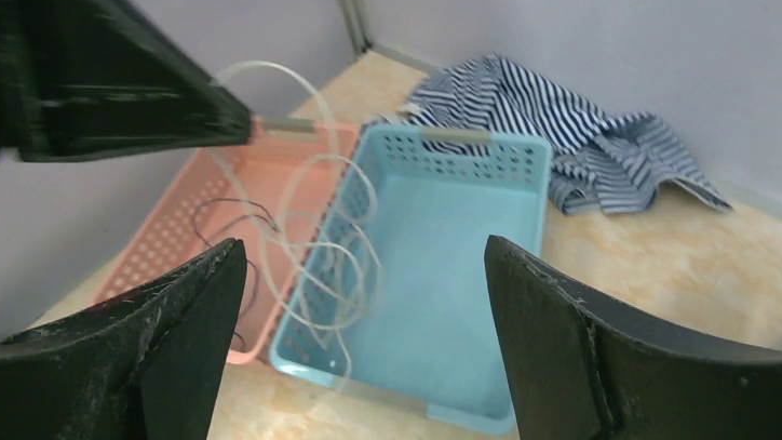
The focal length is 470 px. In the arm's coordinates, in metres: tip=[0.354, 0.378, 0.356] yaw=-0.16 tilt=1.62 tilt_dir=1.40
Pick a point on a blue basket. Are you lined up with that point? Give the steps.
Blue basket: at (462, 194)
Spot straight below the gripper: below the picture
Error right in the picture ≈ 0.051 m
Error up in the picture ≈ 0.291 m
Picture right, in the arm's axes = (cos(yaw), sin(yaw)) = (cos(-0.16), sin(-0.16)) = (0.987, -0.159)
Picture up, in the arm's axes = (-sin(yaw), cos(yaw)) = (0.159, 0.987)
Move = error right · picture right + error up · picture up = 0.051 · (0.987, -0.159) + 0.291 · (0.159, 0.987) = (0.097, 0.279) m
Goal = tip + move = (0.354, 0.378) + (0.097, 0.279) = (0.451, 0.657) m
Distance to move = √(0.097² + 0.279²) = 0.295 m
Lined up (within 0.02 m)? 0.295 ≥ 0.02, so no
